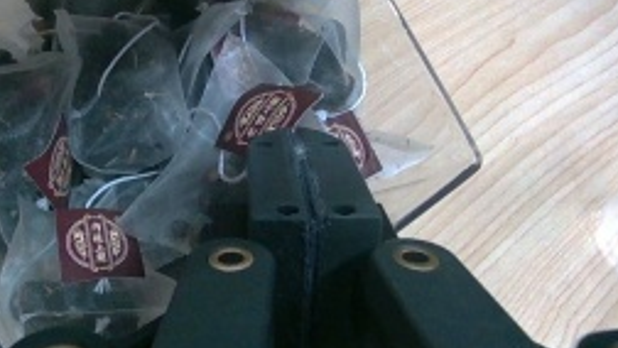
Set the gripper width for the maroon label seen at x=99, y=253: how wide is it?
1.8 cm.
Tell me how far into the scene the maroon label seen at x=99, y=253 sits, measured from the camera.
13.0 cm.
